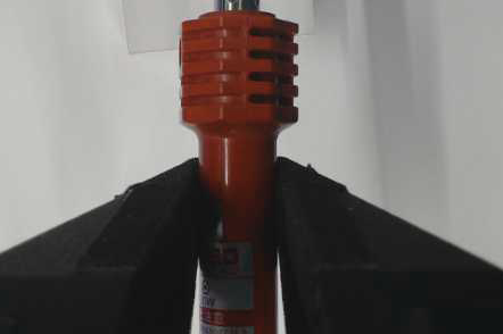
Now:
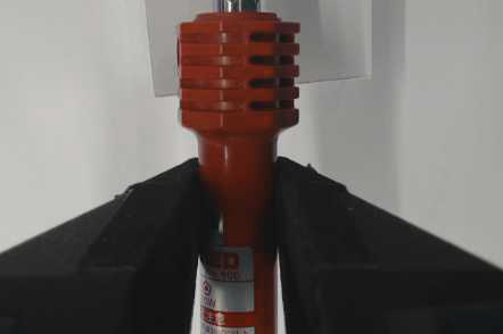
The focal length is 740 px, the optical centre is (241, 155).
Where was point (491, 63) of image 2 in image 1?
[423, 29]
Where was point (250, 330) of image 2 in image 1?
moved
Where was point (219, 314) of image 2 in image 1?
moved
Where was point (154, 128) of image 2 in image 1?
[133, 92]
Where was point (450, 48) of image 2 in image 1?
[386, 17]
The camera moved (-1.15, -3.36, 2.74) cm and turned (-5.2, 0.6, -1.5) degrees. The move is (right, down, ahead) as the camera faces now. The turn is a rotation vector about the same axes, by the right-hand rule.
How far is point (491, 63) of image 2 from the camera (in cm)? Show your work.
Match in image 1: (423, 29)
Lens distortion: small
Without the rotation = (423, 29) rotated by (5.2, -0.6, 1.5) degrees = (422, -36)
Disparity in y = -36 − 63 = -99 px
Pixels from centre = -36 − 155 = -191 px
Depth = (focal length × move down − pixels from centre × move ahead) / disparity = (740 × (-3.36) − (-191) × 2.74) / (-99) = (-2486.4 − (-523.34)) / (-99) = -1963.06 / (-99) = 19.8 cm
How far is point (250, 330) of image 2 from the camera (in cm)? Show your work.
Match in image 1: it moved, so can't triangulate
Estimated depth ≈ 14.9 cm
